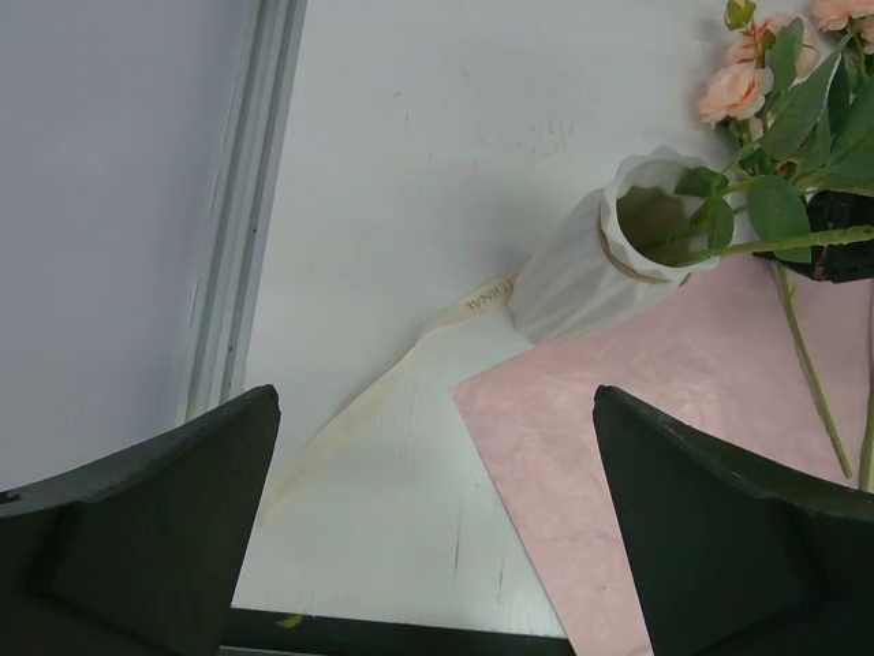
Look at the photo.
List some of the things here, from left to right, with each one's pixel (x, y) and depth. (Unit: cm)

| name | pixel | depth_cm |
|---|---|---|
| cream ribbon | [343, 429] | 47.7 |
| white vase | [589, 278] | 31.1 |
| pink paper sheet | [720, 357] | 50.3 |
| pink artificial flower | [738, 90] | 52.3 |
| black plastic object | [826, 209] | 42.6 |

